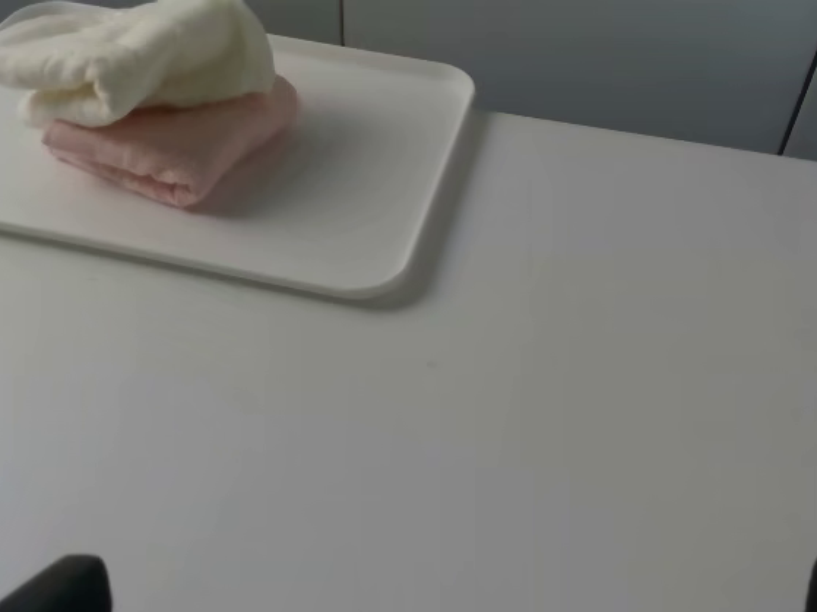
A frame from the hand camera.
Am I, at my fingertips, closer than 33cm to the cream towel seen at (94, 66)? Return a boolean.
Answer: False
